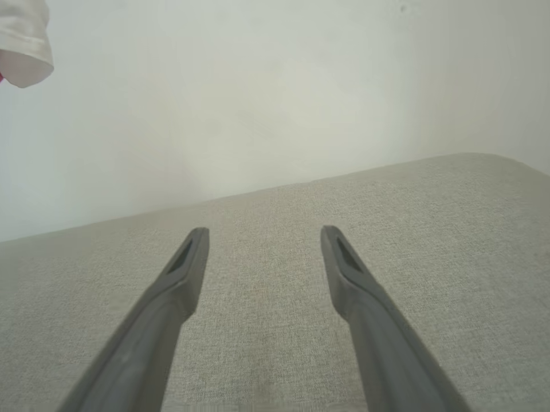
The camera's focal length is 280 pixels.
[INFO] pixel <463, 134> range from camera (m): 0.536
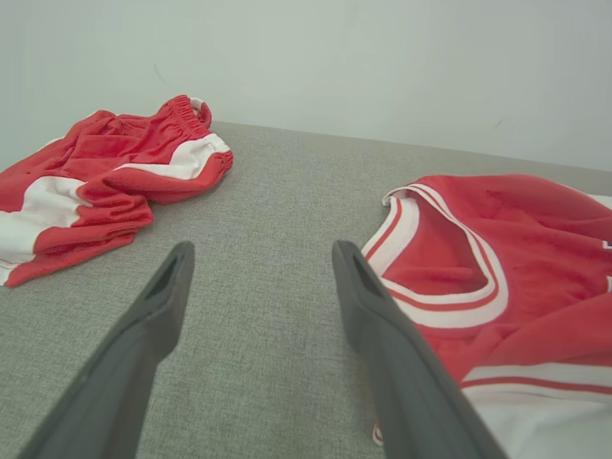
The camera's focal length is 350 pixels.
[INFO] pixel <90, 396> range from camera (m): 0.056
